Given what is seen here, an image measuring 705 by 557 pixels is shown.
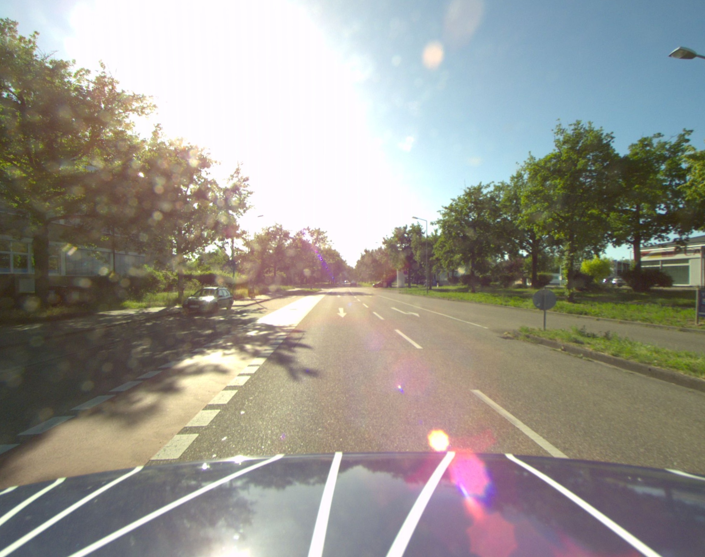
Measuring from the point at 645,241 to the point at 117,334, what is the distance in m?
30.9

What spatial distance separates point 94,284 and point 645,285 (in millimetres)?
39955

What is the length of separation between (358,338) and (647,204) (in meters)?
21.1

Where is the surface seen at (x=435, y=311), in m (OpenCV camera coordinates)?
(4.54, 1.82, 18.56)

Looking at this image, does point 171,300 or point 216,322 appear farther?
point 171,300

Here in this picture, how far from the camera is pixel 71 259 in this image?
24250 mm

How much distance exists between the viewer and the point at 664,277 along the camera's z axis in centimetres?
2375

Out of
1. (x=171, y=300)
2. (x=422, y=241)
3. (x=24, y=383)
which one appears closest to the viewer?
(x=24, y=383)

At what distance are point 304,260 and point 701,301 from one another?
153ft

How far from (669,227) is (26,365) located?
104ft

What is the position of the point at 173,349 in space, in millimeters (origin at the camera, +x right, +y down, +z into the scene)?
(-4833, 1916, 8701)

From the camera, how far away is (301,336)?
10.2m

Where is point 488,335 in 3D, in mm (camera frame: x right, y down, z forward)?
(4176, 1783, 10428)

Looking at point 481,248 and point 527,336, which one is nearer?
point 527,336

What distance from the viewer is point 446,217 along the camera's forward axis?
32.3m

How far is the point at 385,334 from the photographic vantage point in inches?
404

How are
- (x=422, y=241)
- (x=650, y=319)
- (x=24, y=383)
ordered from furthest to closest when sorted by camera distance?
(x=422, y=241) → (x=650, y=319) → (x=24, y=383)

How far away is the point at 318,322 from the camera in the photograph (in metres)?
13.5

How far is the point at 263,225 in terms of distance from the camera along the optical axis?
6088 centimetres

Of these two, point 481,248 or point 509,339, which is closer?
point 509,339

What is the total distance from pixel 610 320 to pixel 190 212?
19.0 metres

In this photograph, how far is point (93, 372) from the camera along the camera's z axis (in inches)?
257

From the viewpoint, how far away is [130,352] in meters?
8.55
